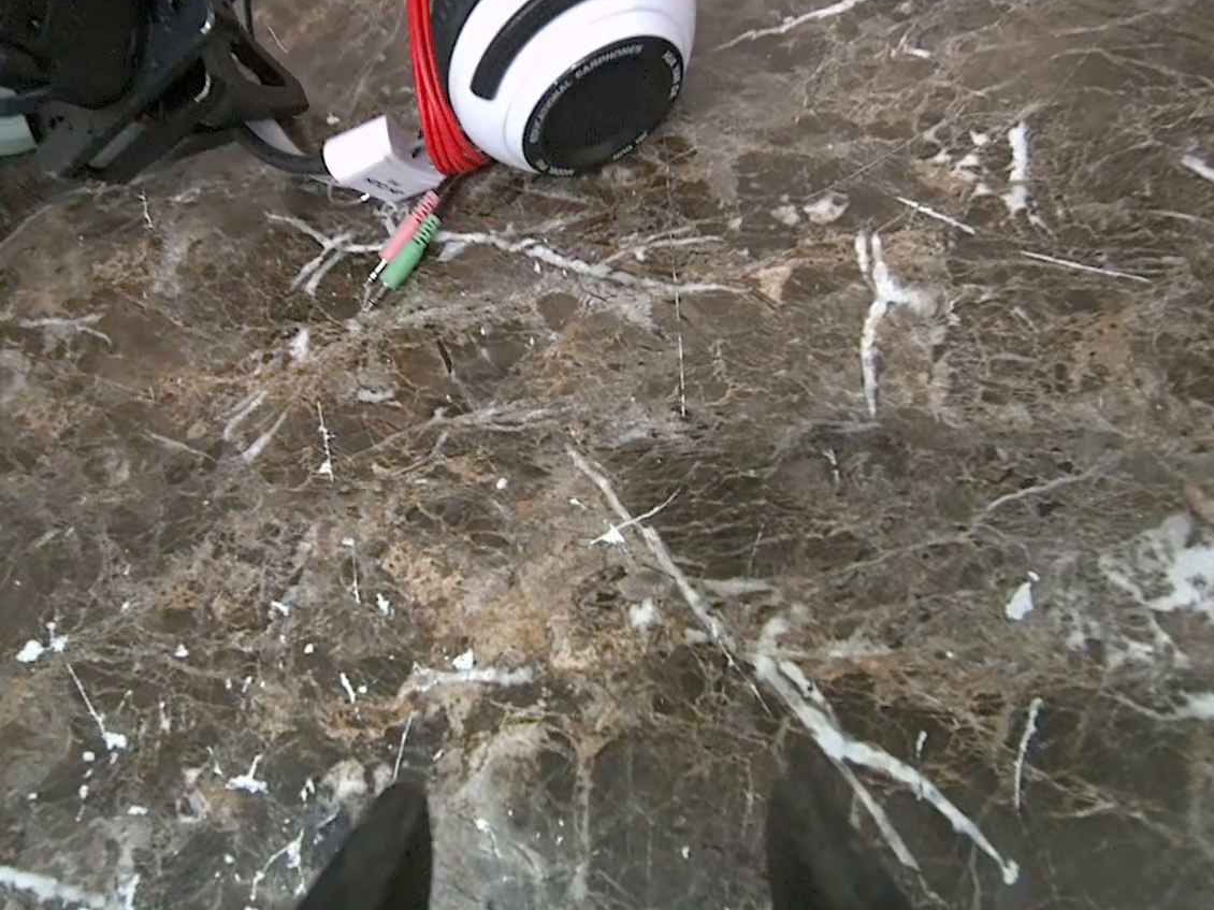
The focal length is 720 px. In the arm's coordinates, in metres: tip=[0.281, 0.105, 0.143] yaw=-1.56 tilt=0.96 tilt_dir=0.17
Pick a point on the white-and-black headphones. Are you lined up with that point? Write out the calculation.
White-and-black headphones: pixel (562, 11)
Going straight down, the gripper lands at: (696, 806)
Offset right in the picture ≈ -0.021 m
Offset up in the picture ≈ 0.223 m
Picture right, in the arm's axes = (cos(yaw), sin(yaw)) = (cos(-1.56), sin(-1.56)) = (0.011, -1.000)
Picture up, in the arm's axes = (-sin(yaw), cos(yaw)) = (1.000, 0.011)
Move = offset right * picture right + offset up * picture up = -0.021 * (0.011, -1.000) + 0.223 * (1.000, 0.011) = (0.223, 0.023) m
Goal = tip + move = (0.281, 0.105) + (0.223, 0.023) = (0.504, 0.128) m
Length of the move = sqrt(0.223^2 + 0.023^2) = 0.224 m
Lined up (within 0.02 m)? 0.224 >= 0.02, so no
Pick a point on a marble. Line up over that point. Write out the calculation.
Marble: pixel (1035, 427)
Going straight down, the gripper lands at: (696, 806)
Offset right in the picture ≈ 0.116 m
Offset up in the picture ≈ 0.100 m
Picture right, in the arm's axes = (cos(yaw), sin(yaw)) = (cos(-1.56), sin(-1.56)) = (0.011, -1.000)
Picture up, in the arm's axes = (-sin(yaw), cos(yaw)) = (1.000, 0.011)
Move = offset right * picture right + offset up * picture up = 0.116 * (0.011, -1.000) + 0.100 * (1.000, 0.011) = (0.101, -0.115) m
Goal = tip + move = (0.281, 0.105) + (0.101, -0.115) = (0.382, -0.010) m
Length of the move = sqrt(0.101^2 + (-0.115)^2) = 0.153 m
Lined up before moving (within 0.02 m)? 0.153 >= 0.02, so no
